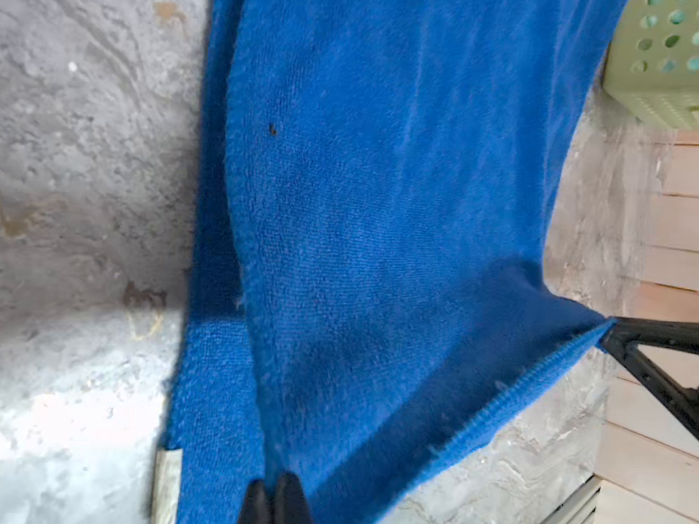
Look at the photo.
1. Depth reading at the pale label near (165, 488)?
About 13.6 centimeters.
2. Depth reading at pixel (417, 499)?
About 28.6 centimeters.
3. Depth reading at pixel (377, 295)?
About 18.4 centimeters.
